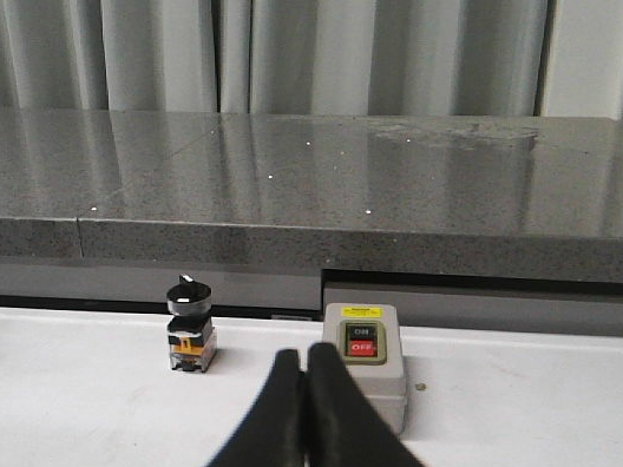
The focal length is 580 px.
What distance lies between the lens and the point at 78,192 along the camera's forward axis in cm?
60.6

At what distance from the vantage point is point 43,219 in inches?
20.88

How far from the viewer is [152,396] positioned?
0.437 m

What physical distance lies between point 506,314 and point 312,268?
0.181m

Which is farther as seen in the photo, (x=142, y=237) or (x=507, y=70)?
(x=507, y=70)

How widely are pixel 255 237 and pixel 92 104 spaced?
760 mm

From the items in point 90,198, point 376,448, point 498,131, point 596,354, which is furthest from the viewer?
point 498,131

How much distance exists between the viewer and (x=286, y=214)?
0.548 m

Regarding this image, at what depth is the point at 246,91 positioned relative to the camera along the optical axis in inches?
42.71

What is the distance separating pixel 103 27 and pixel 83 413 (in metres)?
0.841

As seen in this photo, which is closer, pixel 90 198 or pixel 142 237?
pixel 142 237

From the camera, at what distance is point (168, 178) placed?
664 mm

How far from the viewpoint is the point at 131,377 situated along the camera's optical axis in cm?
45.9

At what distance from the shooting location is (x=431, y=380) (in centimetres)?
46.2

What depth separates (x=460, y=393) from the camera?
44.5cm

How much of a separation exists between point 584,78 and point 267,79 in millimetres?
559

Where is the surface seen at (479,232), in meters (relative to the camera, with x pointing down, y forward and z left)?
(-0.001, 0.501, -0.144)

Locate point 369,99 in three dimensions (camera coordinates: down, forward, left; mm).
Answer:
(-249, 1084, -109)

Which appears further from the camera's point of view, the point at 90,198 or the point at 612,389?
the point at 90,198

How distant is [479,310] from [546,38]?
0.692 meters

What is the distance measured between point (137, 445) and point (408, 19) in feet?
2.953

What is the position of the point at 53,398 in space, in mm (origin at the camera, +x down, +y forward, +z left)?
(123, 434, 193)

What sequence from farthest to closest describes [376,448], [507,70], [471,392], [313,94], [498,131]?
1. [313,94]
2. [507,70]
3. [498,131]
4. [471,392]
5. [376,448]
